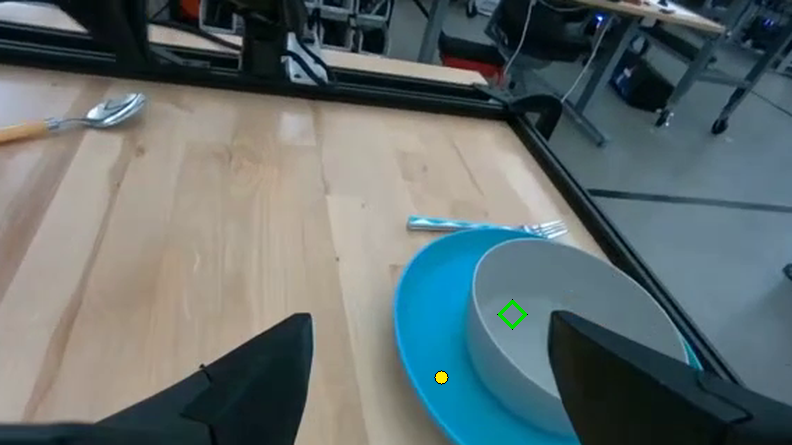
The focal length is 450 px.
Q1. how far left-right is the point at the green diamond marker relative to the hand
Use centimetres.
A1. Probably 10 centimetres to the right.

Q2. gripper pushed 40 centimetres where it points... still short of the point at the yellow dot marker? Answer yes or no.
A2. no

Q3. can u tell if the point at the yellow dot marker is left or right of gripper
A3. The answer is right.

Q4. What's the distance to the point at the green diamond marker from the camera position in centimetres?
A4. I'd say 38 centimetres.

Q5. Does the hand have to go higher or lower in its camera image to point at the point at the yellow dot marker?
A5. Down, in the image.

